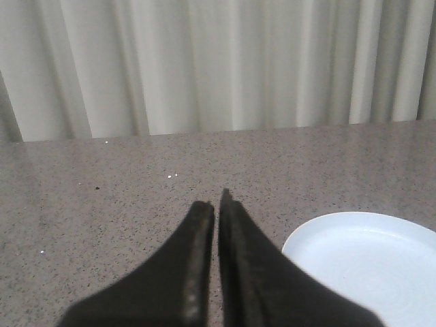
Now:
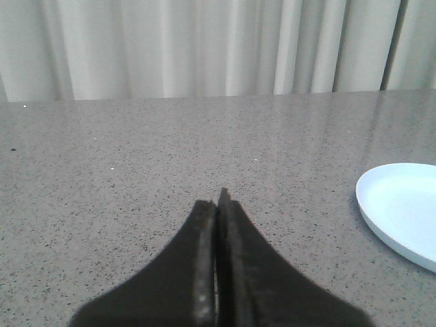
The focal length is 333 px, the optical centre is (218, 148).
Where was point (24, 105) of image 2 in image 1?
[106, 141]
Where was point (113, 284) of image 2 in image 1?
out of view
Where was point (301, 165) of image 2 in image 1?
[387, 212]
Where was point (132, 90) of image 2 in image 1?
[202, 124]
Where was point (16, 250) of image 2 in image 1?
hidden
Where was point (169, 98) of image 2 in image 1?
[238, 131]
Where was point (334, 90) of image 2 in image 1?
[419, 118]
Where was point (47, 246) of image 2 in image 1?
hidden
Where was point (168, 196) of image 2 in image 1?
hidden
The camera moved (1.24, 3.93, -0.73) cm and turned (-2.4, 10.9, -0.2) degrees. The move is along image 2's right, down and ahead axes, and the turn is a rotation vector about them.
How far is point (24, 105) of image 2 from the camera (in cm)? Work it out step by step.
Same point in image 1: (106, 141)
Lens distortion: small
Corrected for the turn = (106, 141) rotated by (2.4, -10.9, 0.2) degrees = (29, 125)
Shift in y = 125 - 105 = 20 px
Pixels from centre = 125 - 148 = -23 px
Depth = (focal length * move down - pixels from centre * move ahead) / shift = (333 * 3.93 - (-23) * (-0.73)) / 20 = (1308.69 - 16.79) / 20 = 1291.9 / 20 = 64.6 cm
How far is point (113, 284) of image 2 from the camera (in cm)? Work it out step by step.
Same point in image 1: out of view, so can't triangulate
Estimated depth: about 28.7 cm
